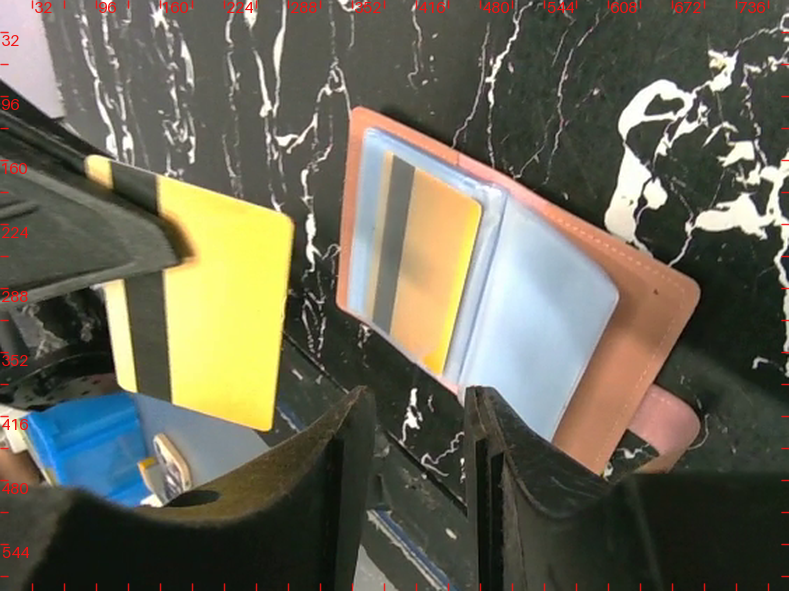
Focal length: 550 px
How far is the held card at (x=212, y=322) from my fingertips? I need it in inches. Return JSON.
{"value_in": 2.6}
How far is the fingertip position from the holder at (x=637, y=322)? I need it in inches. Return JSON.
{"value_in": 3.0}
